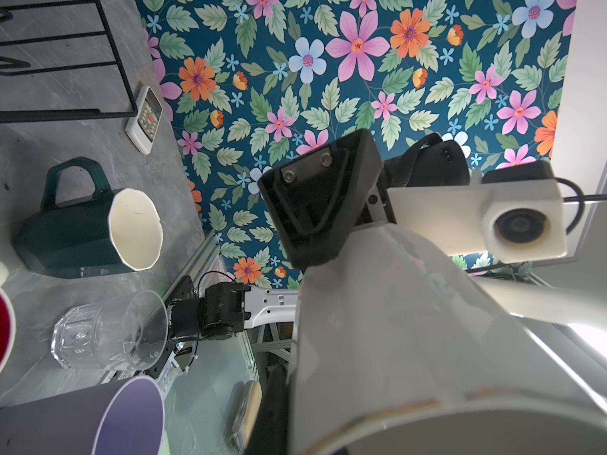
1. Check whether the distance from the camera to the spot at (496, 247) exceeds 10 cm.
Yes
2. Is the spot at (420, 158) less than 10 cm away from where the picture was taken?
No
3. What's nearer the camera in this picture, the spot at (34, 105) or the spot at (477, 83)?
the spot at (34, 105)
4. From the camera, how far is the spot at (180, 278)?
Roughly 55.9 cm.
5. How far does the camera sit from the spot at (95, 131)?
38.6 cm.
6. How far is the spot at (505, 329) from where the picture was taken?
The camera is 6.5 cm from the spot at (505, 329).
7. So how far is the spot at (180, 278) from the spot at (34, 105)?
About 35.0 cm.
